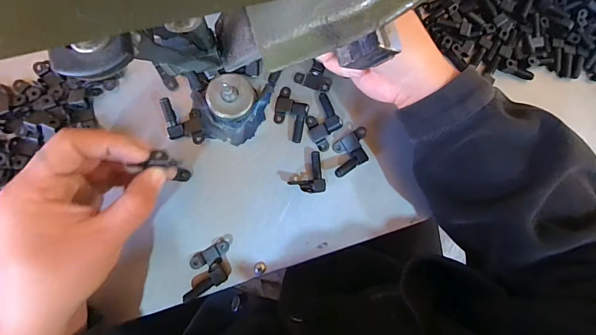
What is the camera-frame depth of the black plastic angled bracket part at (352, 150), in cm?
31.9
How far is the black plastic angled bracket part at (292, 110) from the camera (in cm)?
32.1
